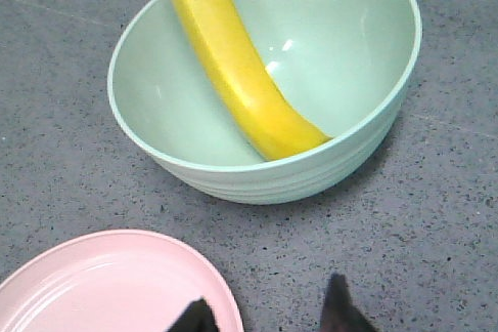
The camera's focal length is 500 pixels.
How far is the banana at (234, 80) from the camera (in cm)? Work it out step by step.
Real size ≈ 3.8 cm
Edge pixels: (217, 93), (261, 61)
Size in the image = √((261 − 217)² + (93 − 61)²) = 54 px
Distance from the camera = focal length × real size / size in the image = 500 × 3.8 / 54 = 35.2 cm
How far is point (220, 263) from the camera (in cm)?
34.8
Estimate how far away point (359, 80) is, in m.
0.367
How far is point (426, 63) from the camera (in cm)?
40.1
